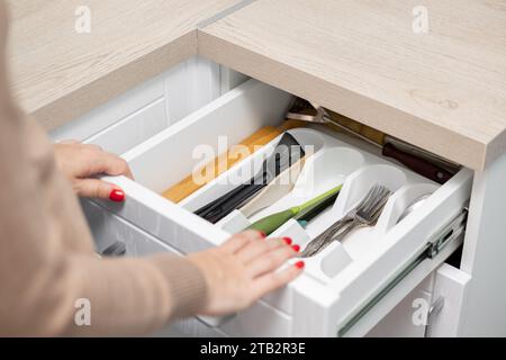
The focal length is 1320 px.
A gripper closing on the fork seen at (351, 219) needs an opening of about 0.02 m.
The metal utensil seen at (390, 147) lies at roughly 1.95 m from the camera.
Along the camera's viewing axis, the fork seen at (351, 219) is 1.87 m out.
